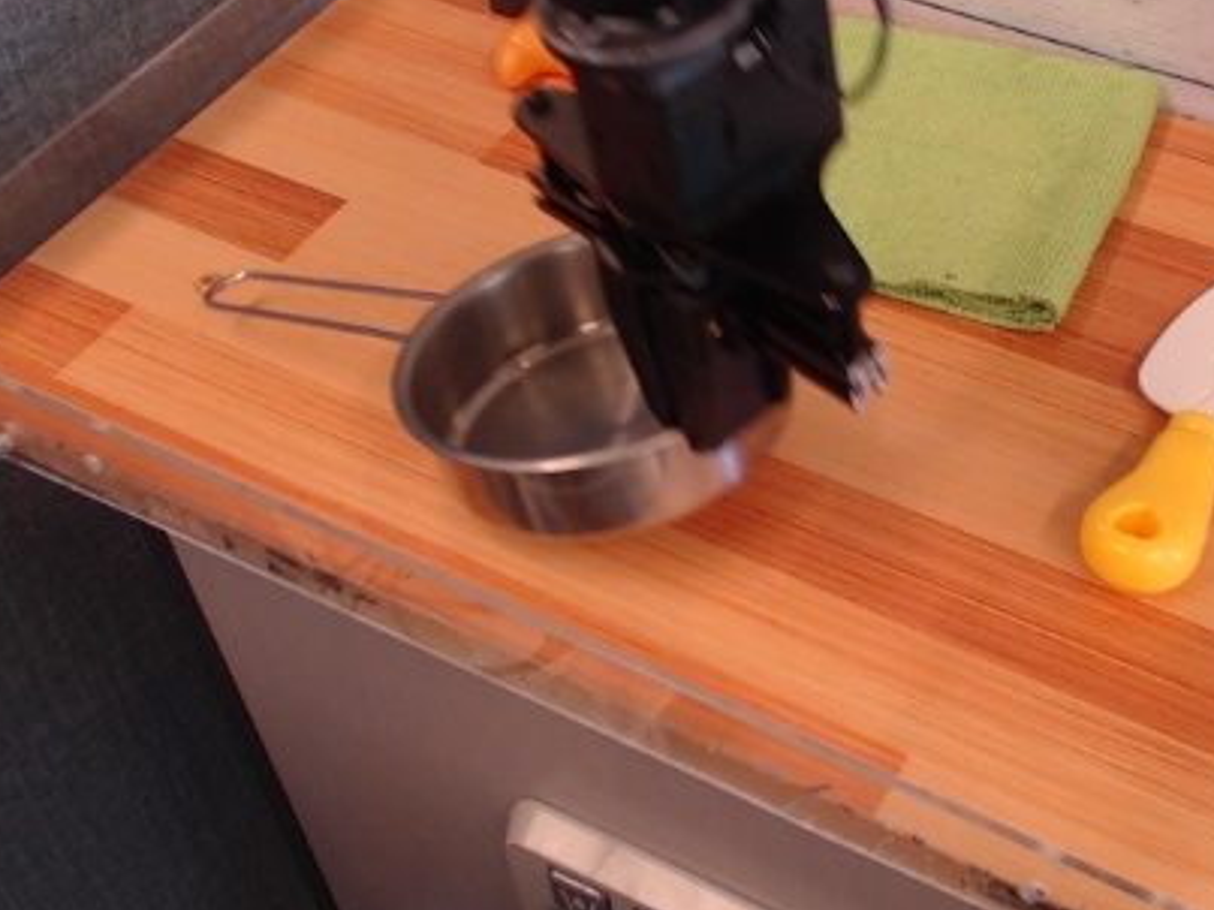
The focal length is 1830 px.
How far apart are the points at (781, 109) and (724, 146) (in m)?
0.015
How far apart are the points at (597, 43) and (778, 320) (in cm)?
6.8
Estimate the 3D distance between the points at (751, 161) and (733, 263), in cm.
2.3
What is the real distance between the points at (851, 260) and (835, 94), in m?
0.044
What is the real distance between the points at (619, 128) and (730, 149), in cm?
2.2
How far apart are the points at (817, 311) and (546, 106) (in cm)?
8.0
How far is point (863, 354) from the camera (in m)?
0.354
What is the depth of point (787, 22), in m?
0.352
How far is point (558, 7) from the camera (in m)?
0.334
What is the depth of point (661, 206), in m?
0.356
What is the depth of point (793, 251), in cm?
34.8
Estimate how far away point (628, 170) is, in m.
0.357
